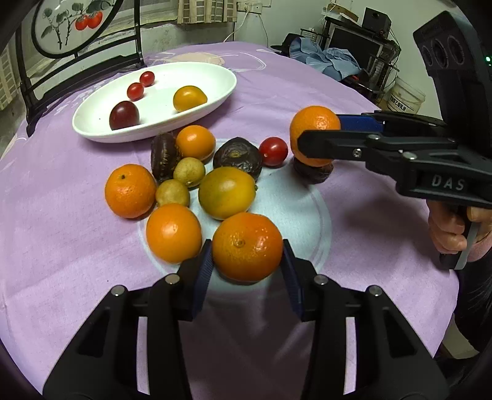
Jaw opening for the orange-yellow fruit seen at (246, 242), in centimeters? 4.0 centimeters
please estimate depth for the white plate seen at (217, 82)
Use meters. 0.268 meters
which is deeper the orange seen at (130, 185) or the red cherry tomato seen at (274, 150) The red cherry tomato
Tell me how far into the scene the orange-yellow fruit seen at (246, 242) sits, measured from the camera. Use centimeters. 9.8 centimeters
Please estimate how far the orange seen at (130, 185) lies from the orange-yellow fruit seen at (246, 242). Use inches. 3.6 inches
